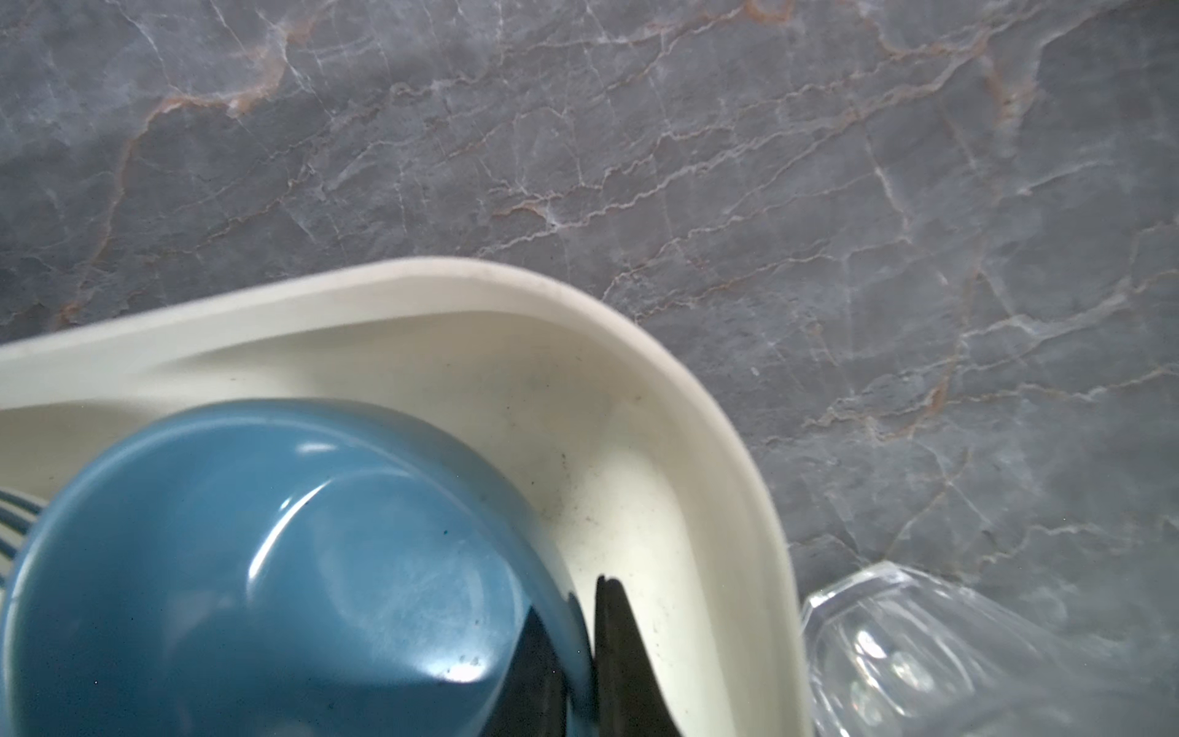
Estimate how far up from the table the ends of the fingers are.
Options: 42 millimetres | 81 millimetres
42 millimetres

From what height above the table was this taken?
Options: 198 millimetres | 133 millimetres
133 millimetres

